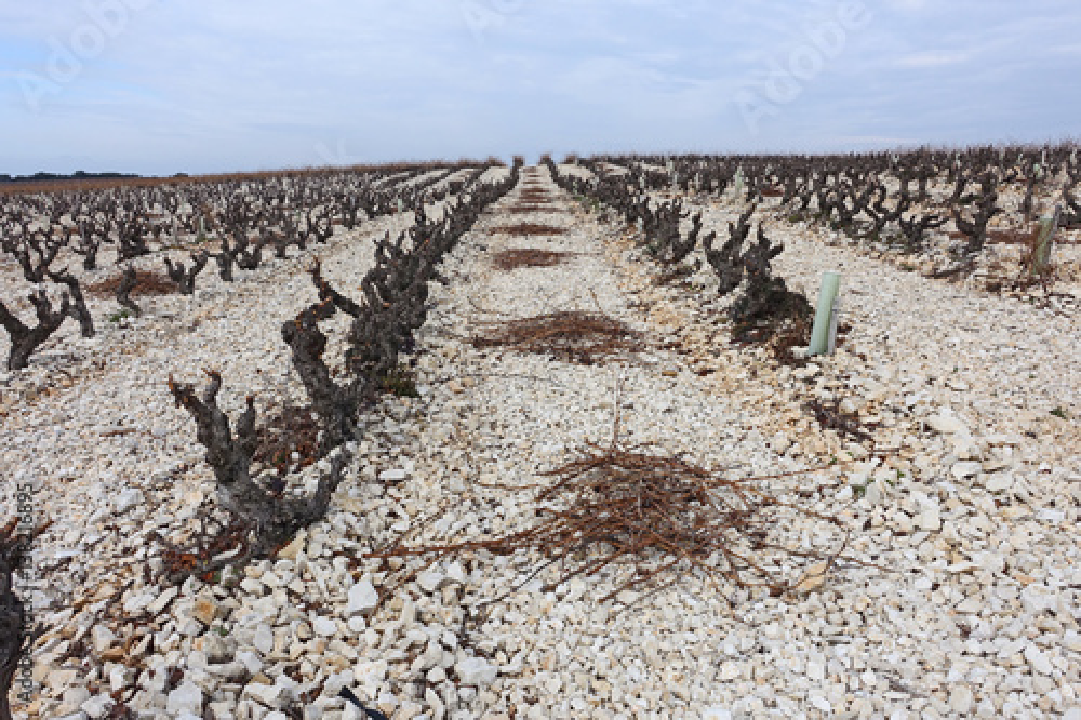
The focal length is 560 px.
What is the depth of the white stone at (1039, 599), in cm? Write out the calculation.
Edge pixels: (1020, 598), (1057, 598)
Physical size ≈ 22.9 cm
Size in the image = 1057 - 1020 = 37 px
Distance = focal length * physical size / size in the image = 560 * 22.9 / 37 = 346.6 cm
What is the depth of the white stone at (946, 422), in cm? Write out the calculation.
Edge pixels: (925, 423), (965, 424)
Physical size ≈ 35.9 cm
Size in the image = sqrt((965 - 925)^2 + (424 - 423)^2) = 40 px
Distance = focal length * physical size / size in the image = 560 * 35.9 / 40 = 502.6 cm
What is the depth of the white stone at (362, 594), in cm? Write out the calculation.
Edge pixels: (362, 578), (362, 615)
Physical size ≈ 24.9 cm
Size in the image = 615 - 578 = 37 px
Distance = focal length * physical size / size in the image = 560 * 24.9 / 37 = 376.9 cm
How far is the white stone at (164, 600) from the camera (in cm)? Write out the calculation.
Edge pixels: (148, 613), (177, 587)
Physical size ≈ 24.6 cm
Size in the image = sqrt((177 - 148)^2 + (613 - 587)^2) = 39 px
Distance = focal length * physical size / size in the image = 560 * 24.6 / 39 = 353.2 cm
